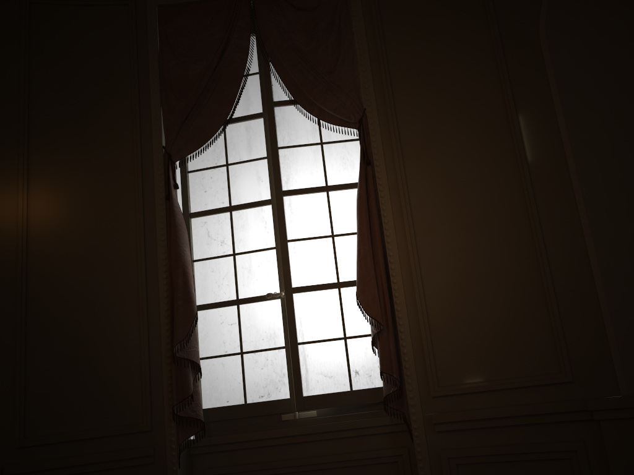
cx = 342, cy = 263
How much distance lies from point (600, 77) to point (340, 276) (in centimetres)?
179

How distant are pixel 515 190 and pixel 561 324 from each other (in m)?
0.71

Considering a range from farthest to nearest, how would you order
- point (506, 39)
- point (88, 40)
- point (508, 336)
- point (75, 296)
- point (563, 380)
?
point (88, 40), point (75, 296), point (506, 39), point (508, 336), point (563, 380)

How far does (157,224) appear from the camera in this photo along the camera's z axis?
3.34m

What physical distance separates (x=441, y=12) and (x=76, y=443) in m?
3.18

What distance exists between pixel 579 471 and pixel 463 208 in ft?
4.54

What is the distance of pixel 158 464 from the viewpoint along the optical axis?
302 centimetres

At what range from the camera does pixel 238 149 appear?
3673mm

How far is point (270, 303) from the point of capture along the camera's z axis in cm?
341

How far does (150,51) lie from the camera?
142 inches

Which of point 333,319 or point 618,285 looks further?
point 333,319

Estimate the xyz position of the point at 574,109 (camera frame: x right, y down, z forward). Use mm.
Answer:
(1190, -784, 2811)

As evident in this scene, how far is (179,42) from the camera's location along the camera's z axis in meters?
3.63

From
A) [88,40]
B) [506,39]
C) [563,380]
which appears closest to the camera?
[563,380]

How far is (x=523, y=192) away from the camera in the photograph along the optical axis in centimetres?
279

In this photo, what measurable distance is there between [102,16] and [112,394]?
246cm

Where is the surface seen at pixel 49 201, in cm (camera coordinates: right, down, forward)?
(-176, -37, 329)

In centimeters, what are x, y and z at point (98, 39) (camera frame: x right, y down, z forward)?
(-160, -147, 361)

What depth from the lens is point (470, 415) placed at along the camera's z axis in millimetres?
2715

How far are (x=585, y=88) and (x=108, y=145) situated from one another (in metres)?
2.81

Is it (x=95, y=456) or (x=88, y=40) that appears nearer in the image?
(x=95, y=456)

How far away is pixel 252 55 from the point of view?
12.5 ft

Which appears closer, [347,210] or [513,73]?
[513,73]
